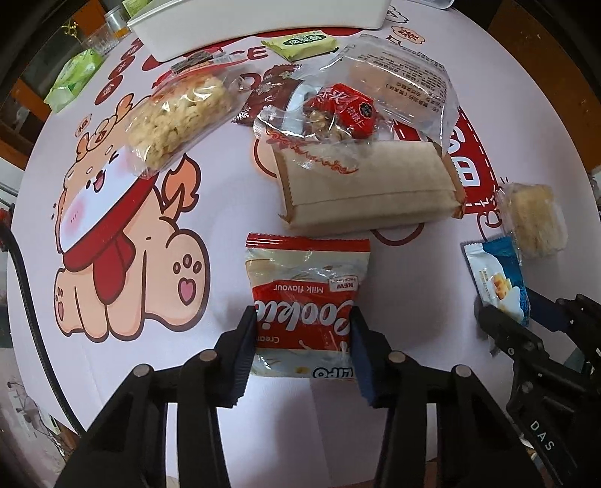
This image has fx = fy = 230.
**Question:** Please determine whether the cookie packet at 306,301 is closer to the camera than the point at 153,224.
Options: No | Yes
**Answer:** Yes

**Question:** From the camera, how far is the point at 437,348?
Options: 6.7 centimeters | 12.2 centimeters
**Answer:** 12.2 centimeters

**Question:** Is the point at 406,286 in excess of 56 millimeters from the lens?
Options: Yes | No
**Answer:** Yes

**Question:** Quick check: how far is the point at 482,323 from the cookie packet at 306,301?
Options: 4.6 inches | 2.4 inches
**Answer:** 4.6 inches

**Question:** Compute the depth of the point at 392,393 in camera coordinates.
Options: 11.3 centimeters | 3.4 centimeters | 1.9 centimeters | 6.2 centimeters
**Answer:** 6.2 centimeters

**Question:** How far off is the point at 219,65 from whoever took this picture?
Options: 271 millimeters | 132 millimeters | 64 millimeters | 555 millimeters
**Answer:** 132 millimeters

